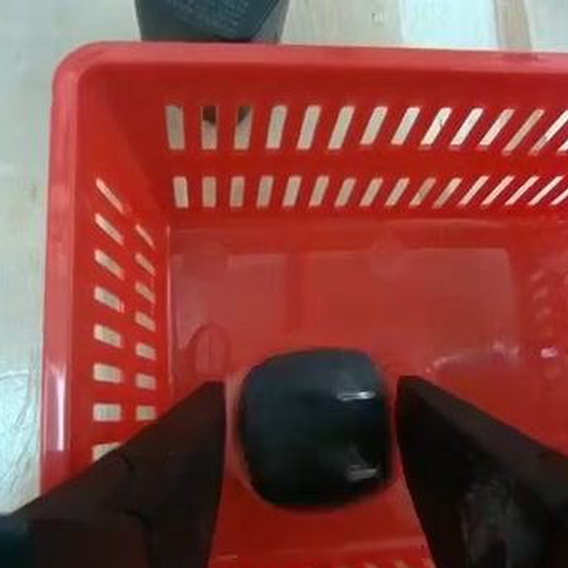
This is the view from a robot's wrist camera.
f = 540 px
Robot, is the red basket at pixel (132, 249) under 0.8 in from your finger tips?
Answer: no
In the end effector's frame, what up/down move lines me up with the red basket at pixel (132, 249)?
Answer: up: 1.1 in
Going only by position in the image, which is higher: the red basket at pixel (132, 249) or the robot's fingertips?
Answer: the red basket at pixel (132, 249)
